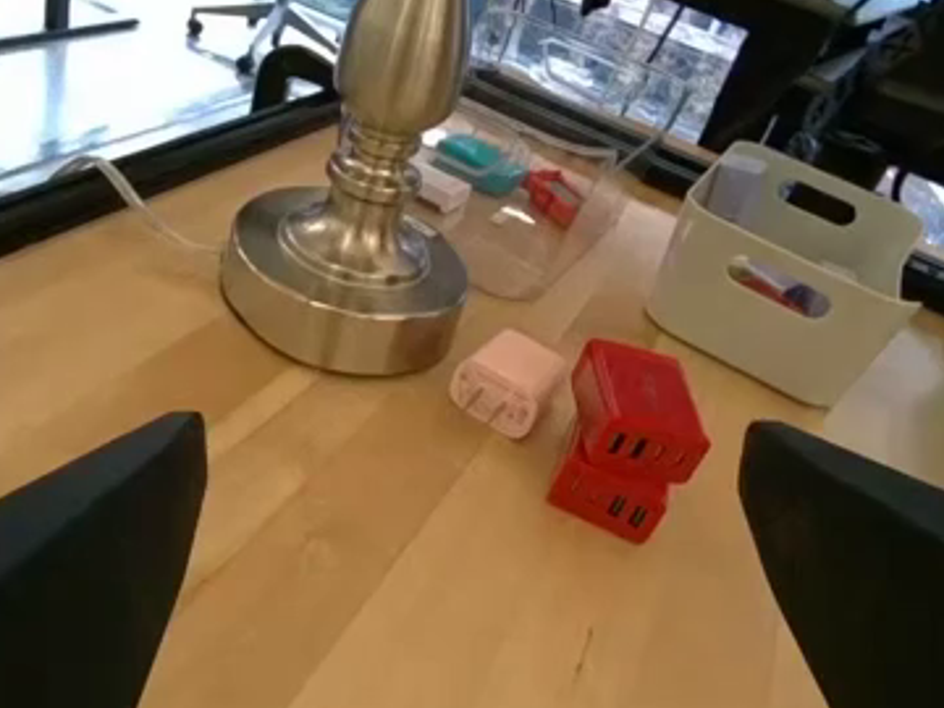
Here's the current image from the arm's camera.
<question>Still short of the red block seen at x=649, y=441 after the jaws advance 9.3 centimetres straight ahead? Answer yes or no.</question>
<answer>yes</answer>
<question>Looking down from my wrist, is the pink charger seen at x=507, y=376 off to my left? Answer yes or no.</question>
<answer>no</answer>
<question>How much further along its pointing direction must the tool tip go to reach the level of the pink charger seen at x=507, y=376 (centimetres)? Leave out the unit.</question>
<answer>26.3</answer>
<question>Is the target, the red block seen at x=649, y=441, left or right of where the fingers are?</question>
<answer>right</answer>
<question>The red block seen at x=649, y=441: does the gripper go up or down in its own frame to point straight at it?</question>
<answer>down</answer>
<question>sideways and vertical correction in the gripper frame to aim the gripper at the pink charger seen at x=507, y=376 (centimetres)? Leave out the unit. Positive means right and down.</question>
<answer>[4.3, 11.0]</answer>
